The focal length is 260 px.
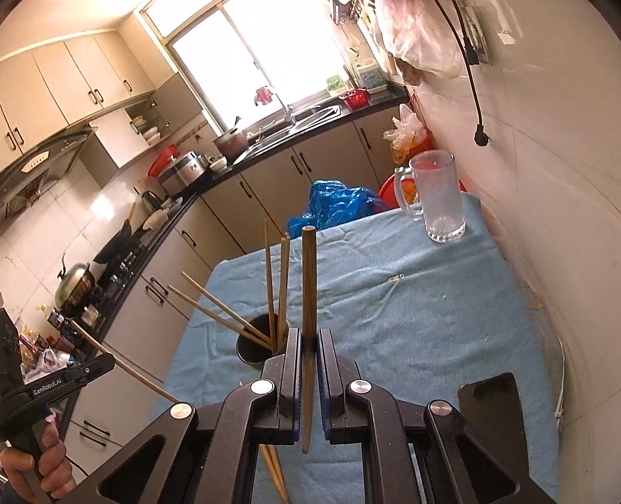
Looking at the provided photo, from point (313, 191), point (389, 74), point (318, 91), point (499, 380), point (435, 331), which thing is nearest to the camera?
point (499, 380)

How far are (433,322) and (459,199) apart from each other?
0.215 meters

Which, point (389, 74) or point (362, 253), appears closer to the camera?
point (362, 253)

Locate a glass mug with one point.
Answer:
[437, 196]

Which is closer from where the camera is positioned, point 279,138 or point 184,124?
point 279,138

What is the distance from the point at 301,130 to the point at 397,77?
644mm

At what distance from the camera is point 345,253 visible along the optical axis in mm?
538

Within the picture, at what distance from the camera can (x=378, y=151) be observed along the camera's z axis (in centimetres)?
133.4

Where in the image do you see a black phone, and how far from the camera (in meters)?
(492, 403), 0.207 meters

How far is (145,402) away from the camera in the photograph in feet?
2.792

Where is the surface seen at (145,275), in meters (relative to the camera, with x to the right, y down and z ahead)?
(-0.815, 0.103, 1.100)

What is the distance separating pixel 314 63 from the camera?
5.014 feet

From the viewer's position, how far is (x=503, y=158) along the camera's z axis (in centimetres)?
43.5

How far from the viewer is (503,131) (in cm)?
38.5

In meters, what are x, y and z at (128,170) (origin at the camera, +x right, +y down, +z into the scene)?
(-1.442, -0.681, 1.631)

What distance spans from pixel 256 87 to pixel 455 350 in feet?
6.774

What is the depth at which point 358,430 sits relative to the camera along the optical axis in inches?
2.40

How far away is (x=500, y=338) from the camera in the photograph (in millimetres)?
263

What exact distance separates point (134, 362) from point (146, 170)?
63.77 inches
